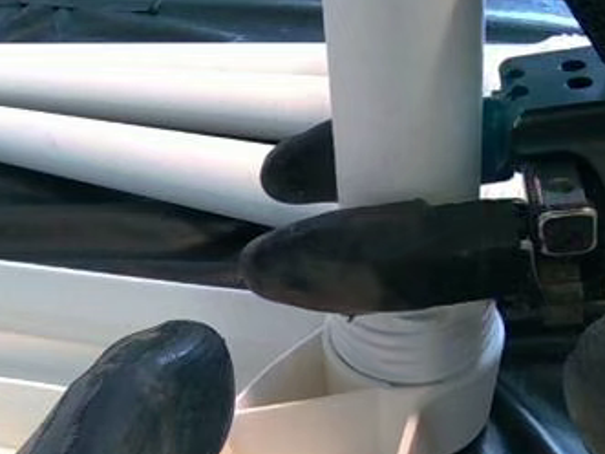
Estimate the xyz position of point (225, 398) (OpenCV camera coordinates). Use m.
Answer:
(-0.010, 0.023, 0.098)

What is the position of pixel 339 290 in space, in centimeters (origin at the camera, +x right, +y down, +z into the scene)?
(1.0, 1.7, 19.9)

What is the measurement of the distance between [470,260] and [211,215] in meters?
0.200

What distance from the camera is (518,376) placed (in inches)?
9.97

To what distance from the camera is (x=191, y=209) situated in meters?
0.372

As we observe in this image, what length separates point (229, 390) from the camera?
0.328ft

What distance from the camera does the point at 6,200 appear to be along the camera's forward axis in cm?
38.5

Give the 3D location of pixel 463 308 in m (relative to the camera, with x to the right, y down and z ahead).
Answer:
(0.047, 0.024, 0.211)

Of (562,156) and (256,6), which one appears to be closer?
(562,156)

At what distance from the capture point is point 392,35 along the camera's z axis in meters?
0.184

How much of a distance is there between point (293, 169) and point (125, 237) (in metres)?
0.131

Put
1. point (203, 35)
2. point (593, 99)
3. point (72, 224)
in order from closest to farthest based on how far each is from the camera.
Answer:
point (593, 99)
point (72, 224)
point (203, 35)

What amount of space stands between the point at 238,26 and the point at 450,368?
0.418m

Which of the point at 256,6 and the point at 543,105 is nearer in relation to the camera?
the point at 543,105

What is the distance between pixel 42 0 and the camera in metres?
0.676

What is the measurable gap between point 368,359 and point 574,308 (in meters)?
0.064

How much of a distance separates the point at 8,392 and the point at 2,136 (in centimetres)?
21.3

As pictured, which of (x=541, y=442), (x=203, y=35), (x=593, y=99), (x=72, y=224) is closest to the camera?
(x=593, y=99)

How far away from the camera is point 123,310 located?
0.277 meters

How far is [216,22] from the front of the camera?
1.914ft

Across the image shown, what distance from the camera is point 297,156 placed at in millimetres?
251

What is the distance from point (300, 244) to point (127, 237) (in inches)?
6.87

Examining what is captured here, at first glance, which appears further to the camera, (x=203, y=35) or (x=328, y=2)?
(x=203, y=35)
